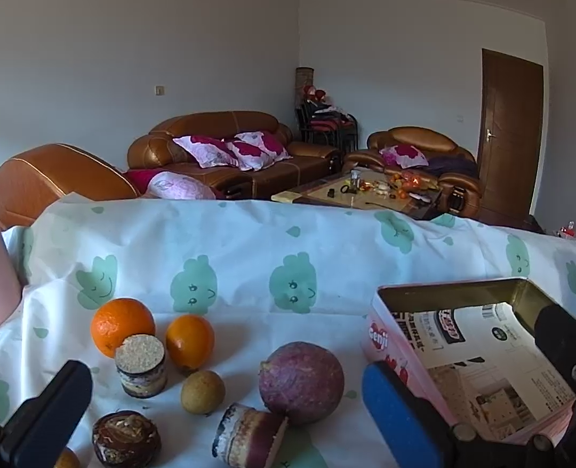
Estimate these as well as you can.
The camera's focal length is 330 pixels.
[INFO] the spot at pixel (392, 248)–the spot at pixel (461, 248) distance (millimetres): 86
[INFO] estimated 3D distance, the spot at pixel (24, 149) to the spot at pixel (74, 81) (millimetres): 624
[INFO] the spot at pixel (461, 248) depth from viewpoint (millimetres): 323
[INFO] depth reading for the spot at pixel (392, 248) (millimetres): 320
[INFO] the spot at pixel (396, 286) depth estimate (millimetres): 243
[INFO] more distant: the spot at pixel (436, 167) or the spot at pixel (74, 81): spot at pixel (436, 167)
